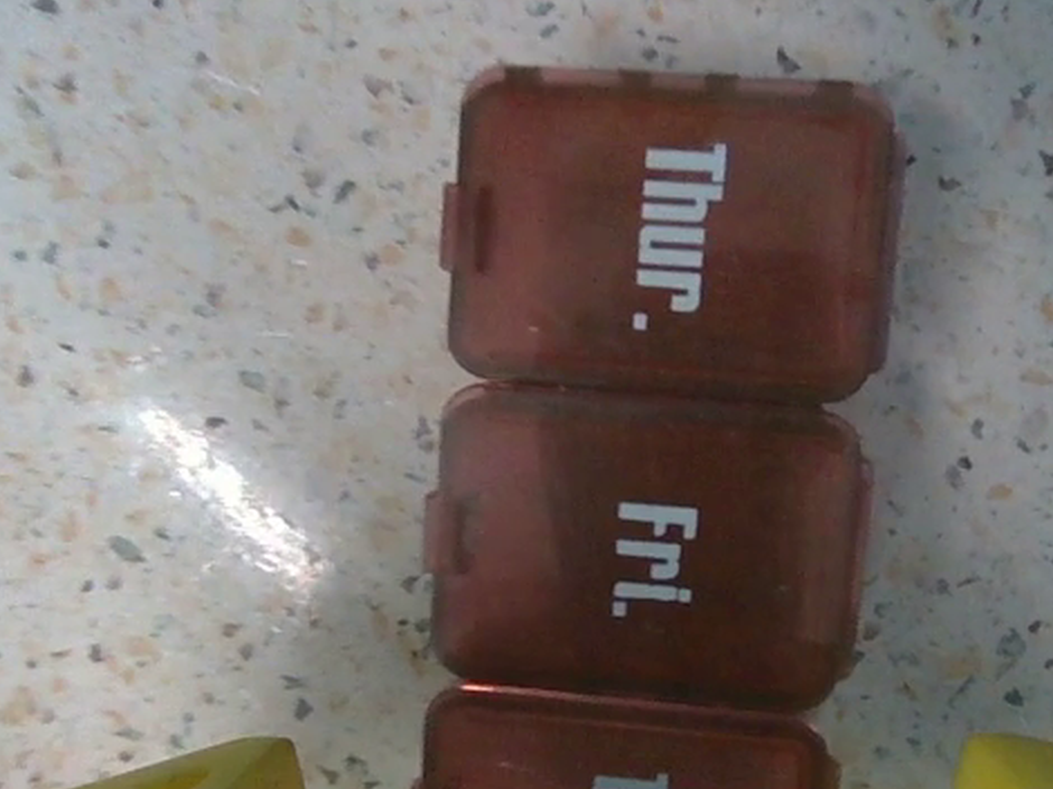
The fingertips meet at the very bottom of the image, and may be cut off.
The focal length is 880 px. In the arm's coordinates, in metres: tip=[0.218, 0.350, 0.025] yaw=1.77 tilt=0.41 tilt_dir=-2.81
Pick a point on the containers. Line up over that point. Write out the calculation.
Containers: pixel (657, 550)
Spot straight below the gripper: (625, 781)
Error right in the image: about 0.004 m
Error up in the image: about 0.025 m
Image right, in the arm's axes = (cos(yaw), sin(yaw)) = (cos(1.77), sin(1.77)) = (-0.198, 0.980)
Image up, in the arm's axes = (-sin(yaw), cos(yaw)) = (-0.980, -0.198)
Move = error right * image right + error up * image up = 0.004 * (-0.198, 0.980) + 0.025 * (-0.980, -0.198) = (-0.025, -0.001) m
Goal = tip + move = (0.218, 0.350) + (-0.025, -0.001) = (0.193, 0.349) m
Distance to move = sqrt((-0.025)^2 + (-0.001)^2) = 0.025 m
Lined up to begin with (within 0.02 m)? 0.025 >= 0.02, so no
